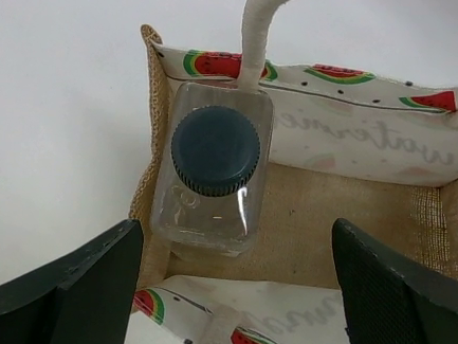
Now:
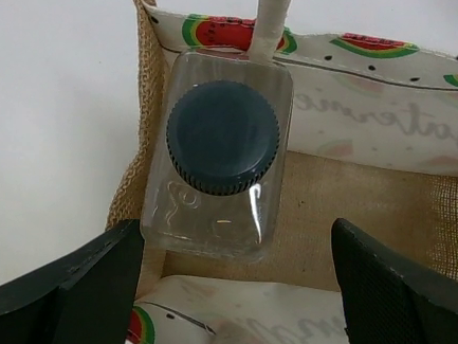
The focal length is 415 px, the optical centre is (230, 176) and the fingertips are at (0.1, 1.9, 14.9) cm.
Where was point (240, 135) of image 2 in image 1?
[229, 148]
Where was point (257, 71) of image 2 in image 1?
[244, 97]
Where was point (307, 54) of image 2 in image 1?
[287, 81]
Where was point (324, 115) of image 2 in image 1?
[307, 132]
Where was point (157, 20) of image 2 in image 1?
[162, 55]
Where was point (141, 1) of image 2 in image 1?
[150, 40]
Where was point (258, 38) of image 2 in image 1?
[245, 69]
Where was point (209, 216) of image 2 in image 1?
[206, 213]
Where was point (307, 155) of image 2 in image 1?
[296, 168]
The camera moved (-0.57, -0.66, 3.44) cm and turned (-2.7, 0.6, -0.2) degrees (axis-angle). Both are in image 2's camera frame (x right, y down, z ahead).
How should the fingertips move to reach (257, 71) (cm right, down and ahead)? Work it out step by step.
In image 1: (244, 97)
Lens distortion: small
With the camera's turn undone = (244, 97) rotated by (2.7, -0.6, 0.2) degrees = (240, 77)
Shift in x = 240 - 257 = -17 px
Pixels from centre = 240 - 230 = 10 px
Depth = (focal length * move right - pixels from centre * move ahead) / shift = (415 * (-0.57) - 10 * 3.44) / (-17) = (-236.55 - 34.4) / (-17) = -270.95 / (-17) = 15.9 cm
Right of the camera = (x - centre x) * depth / focal length = (257 - 230) * 15.9 / 415 = 1.0 cm
Down from the camera = (y - centre y) * depth / focal length = (71 - 176) * 15.9 / 415 = -4.0 cm
From the fingertips = (right, down, depth) - fingertips = (1.0, -4.0, 15.9) - (0.1, 1.9, 14.9) = (0.9, -5.9, 1.0) cm
Would the fingertips close on that exact spot? no
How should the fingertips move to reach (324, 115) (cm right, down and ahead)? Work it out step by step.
In image 1: (307, 132)
Lens distortion: small
With the camera's turn undone = (307, 132) rotated by (2.7, -0.6, 0.2) degrees = (303, 112)
Shift in x = 303 - 324 = -21 px
Pixels from centre = 303 - 230 = 73 px
Depth = (focal length * move right - pixels from centre * move ahead) / shift = (415 * (-0.57) - 73 * 3.44) / (-21) = (-236.55 - 251.12) / (-21) = -487.67 / (-21) = 23.2 cm
Right of the camera = (x - centre x) * depth / focal length = (324 - 230) * 23.2 / 415 = 5.3 cm
Down from the camera = (y - centre y) * depth / focal length = (115 - 176) * 23.2 / 415 = -3.4 cm
From the fingertips = (right, down, depth) - fingertips = (5.3, -3.4, 23.2) - (0.1, 1.9, 14.9) = (5.2, -5.3, 8.3) cm
Would the fingertips close on that exact spot? no
